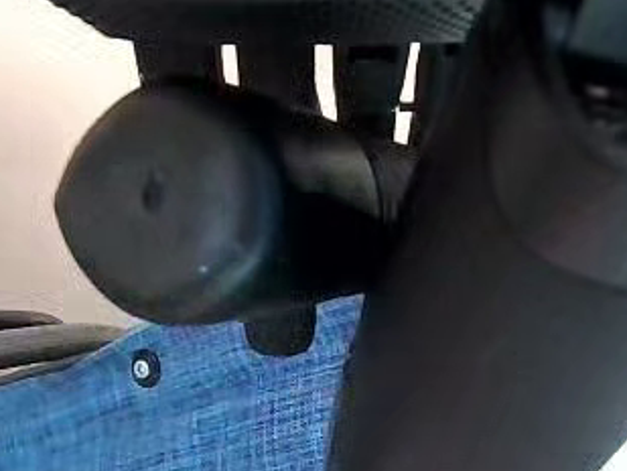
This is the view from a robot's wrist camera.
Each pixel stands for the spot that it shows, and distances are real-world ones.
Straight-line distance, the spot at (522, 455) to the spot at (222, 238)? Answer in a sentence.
The segment joining the spot at (522, 455) and the spot at (222, 238) has a length of 4.4 centimetres.
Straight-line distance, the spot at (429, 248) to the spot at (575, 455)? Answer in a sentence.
The segment joining the spot at (429, 248) and the spot at (575, 455) has a length of 2.9 centimetres.
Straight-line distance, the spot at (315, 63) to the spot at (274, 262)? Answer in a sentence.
The segment joining the spot at (315, 63) and the spot at (274, 262) has a length of 4.9 centimetres.
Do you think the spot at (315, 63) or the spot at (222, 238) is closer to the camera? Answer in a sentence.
In the comparison between the spot at (315, 63) and the spot at (222, 238), the closer to the camera is the spot at (222, 238).
